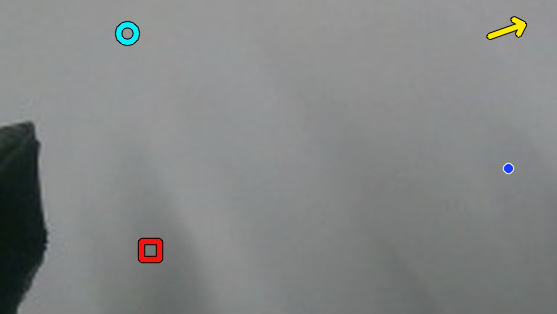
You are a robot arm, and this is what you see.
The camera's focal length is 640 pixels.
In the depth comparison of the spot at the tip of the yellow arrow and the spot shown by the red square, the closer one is the spot shown by the red square.
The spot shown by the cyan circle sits 17.2cm from the camera.
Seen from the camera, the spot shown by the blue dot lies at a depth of 14.8cm.
